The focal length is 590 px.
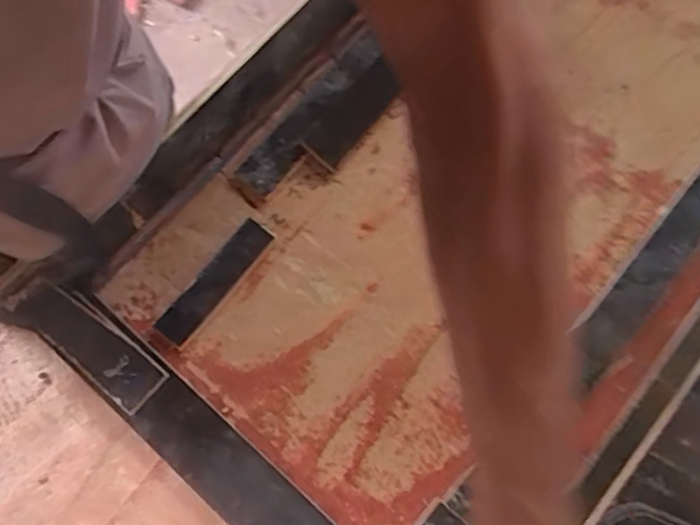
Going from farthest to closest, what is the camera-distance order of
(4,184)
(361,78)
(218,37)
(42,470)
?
(218,37), (361,78), (42,470), (4,184)

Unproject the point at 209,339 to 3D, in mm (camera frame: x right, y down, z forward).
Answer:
(-180, 99, 759)

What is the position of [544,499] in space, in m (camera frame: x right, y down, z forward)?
(0.089, 0.108, 0.268)

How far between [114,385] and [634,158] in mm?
795

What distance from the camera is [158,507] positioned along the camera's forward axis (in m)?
0.706

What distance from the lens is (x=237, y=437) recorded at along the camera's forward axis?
72.6 centimetres

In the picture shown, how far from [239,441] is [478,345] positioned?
52.3 centimetres

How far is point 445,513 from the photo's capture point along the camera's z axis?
2.262 feet

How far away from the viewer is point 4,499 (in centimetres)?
70.4

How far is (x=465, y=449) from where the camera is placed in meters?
0.729

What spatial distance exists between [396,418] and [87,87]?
53.2cm

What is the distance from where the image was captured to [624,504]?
1.103 feet

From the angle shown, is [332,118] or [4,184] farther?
[332,118]

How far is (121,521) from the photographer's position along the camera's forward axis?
70.0cm

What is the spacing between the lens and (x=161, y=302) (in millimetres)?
776

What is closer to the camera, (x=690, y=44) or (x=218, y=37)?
(x=690, y=44)

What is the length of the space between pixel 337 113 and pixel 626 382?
0.531 metres

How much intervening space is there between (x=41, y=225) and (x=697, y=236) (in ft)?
2.485

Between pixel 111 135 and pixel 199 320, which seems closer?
pixel 111 135

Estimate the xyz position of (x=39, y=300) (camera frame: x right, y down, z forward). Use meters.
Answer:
(-0.349, 0.043, 0.663)

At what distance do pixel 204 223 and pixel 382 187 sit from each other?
0.251 m

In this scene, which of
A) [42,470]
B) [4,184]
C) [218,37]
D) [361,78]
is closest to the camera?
[4,184]

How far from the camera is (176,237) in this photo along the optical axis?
79.6cm
